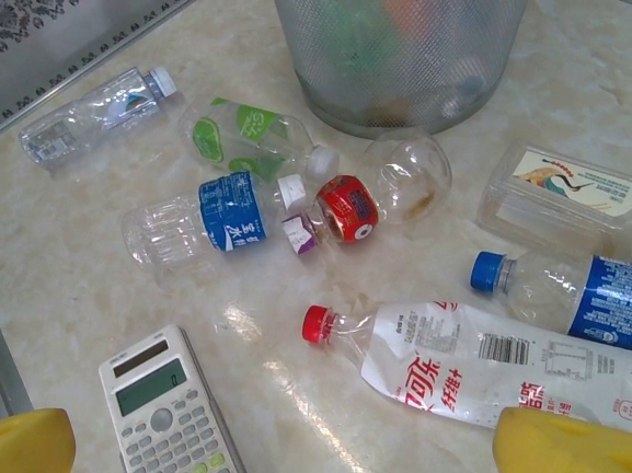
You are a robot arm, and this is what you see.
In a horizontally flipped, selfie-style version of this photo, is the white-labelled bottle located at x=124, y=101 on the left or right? right
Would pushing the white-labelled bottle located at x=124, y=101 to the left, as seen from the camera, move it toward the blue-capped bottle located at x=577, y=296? no
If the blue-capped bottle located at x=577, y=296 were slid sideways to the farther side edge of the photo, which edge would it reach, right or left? left
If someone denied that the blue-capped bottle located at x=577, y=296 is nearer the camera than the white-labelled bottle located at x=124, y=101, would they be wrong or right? wrong
